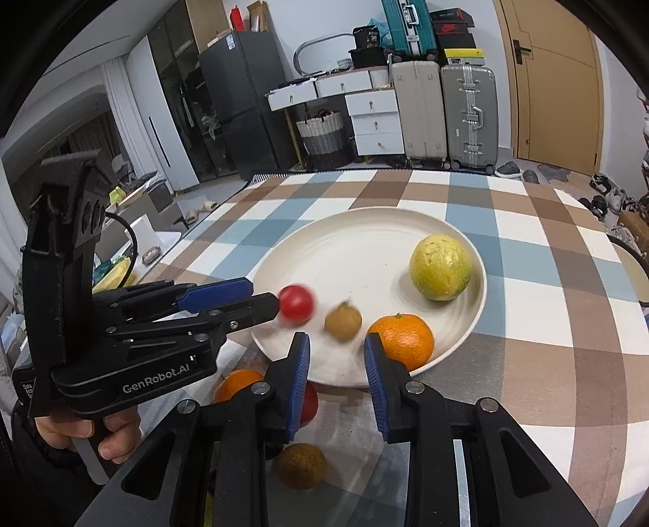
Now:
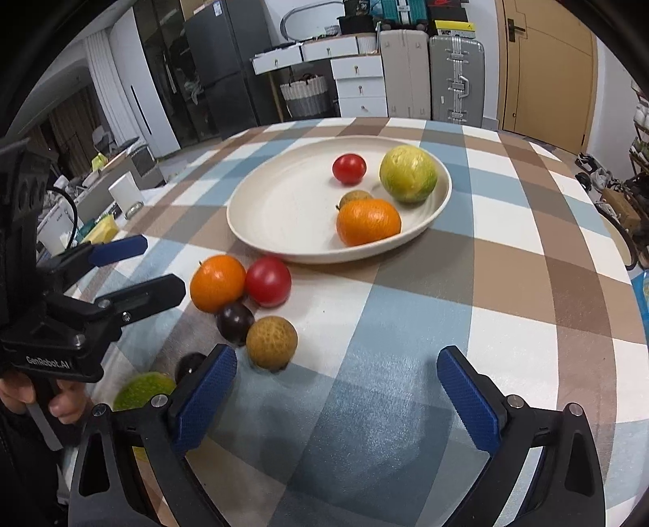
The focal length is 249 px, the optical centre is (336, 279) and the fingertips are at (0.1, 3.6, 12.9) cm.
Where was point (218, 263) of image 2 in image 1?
[242, 379]
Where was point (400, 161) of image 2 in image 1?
[433, 261]
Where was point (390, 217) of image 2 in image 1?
[423, 342]
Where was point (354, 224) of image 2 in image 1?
[386, 352]
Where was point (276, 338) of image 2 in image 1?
[306, 471]
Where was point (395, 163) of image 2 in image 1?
[429, 263]
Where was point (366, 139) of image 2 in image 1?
[390, 211]
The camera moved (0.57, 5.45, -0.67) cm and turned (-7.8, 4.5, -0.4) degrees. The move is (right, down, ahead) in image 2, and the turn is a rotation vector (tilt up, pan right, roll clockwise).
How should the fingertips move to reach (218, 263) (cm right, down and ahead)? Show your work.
Match in image 1: (242, 379)
Lens distortion: too large to triangulate
Depth: about 14.0 cm
Right of the camera: about -7.2 cm
Down from the camera: about -1.0 cm
Offset = (right, down, depth) - fingertips = (-7.2, -1.0, 14.0) - (0.1, 3.6, 12.9) = (-7.3, -4.6, 1.1) cm
Would the fingertips close on that exact spot? no
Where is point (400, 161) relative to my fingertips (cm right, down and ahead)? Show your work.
Match in image 1: (433, 261)
Lens distortion: too large to triangulate
Depth: about 17.0 cm
Right of the camera: about 4.9 cm
Down from the camera: about -9.0 cm
Offset = (right, down, depth) - fingertips = (4.9, -9.0, 17.0) - (0.1, 3.6, 12.9) = (4.8, -12.6, 4.1) cm
Would the fingertips close on that exact spot? no
